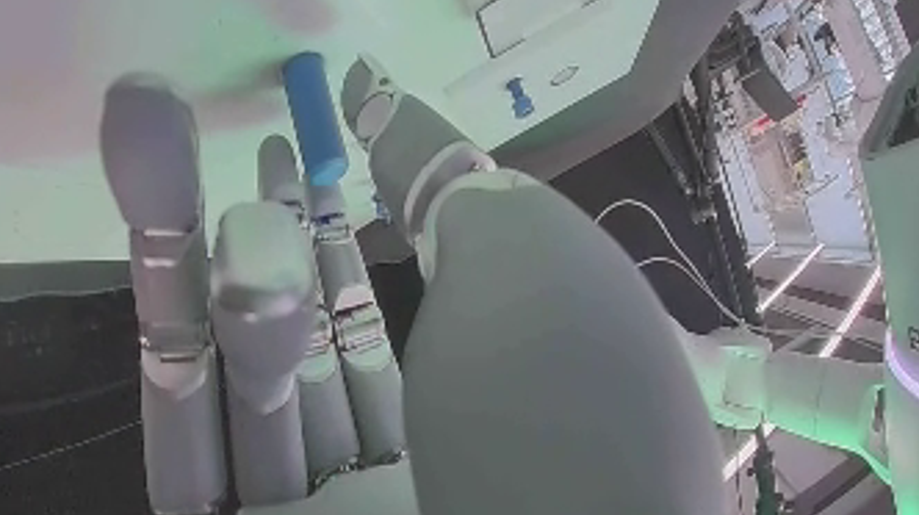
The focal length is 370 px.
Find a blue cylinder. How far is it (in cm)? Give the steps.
Location: (319, 142)
Edge pixels: (299, 54), (330, 183)
Size in the image = sqrt((330 - 299)^2 + (183 - 54)^2) = 133 px
True size: about 4.4 cm
Depth = focal length * true size / size in the image = 370 * 4.4 / 133 = 12.2 cm
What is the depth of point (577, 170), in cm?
76.7
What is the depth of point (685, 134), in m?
0.726
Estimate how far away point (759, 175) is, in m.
2.822
